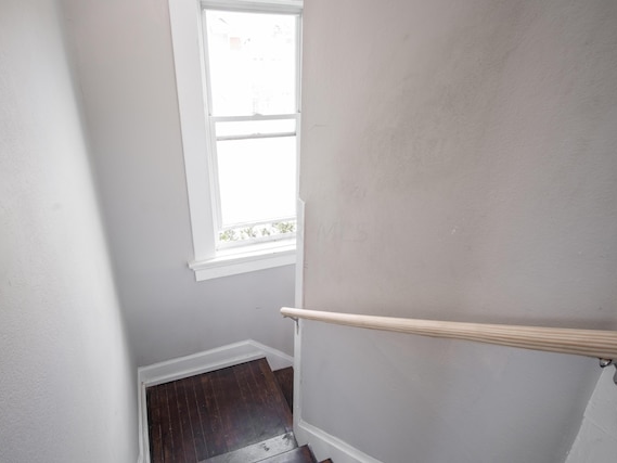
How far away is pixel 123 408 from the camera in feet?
5.01

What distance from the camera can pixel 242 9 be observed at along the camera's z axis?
1.91m

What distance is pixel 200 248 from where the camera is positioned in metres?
2.21

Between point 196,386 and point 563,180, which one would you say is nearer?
point 563,180

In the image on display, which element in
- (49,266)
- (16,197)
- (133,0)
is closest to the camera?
(16,197)

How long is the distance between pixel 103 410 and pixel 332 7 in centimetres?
152

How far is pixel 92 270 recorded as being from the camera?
1.31 meters

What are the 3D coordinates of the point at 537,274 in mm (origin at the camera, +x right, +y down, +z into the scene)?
(417, 79, 634)

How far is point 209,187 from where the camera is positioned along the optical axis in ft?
6.92

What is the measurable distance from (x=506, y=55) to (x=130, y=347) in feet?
7.83

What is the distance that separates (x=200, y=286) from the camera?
2.31m

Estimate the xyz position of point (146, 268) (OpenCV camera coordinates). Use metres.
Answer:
(-1.01, 0.23, 2.11)

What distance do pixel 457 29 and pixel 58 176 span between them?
112cm

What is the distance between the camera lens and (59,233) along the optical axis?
93cm

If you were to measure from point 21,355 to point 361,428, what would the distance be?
1.14 metres

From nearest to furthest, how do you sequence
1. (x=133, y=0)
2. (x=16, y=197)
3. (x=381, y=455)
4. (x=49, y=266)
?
1. (x=16, y=197)
2. (x=49, y=266)
3. (x=381, y=455)
4. (x=133, y=0)

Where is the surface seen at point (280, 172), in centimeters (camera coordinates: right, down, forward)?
(-20, -42, 242)

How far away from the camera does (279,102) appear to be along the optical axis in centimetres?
222

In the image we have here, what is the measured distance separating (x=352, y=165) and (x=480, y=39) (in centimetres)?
51

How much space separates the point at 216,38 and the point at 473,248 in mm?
1876

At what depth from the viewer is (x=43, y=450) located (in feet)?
2.17

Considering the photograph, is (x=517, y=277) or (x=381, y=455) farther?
(x=381, y=455)

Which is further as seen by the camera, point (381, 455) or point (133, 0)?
point (133, 0)
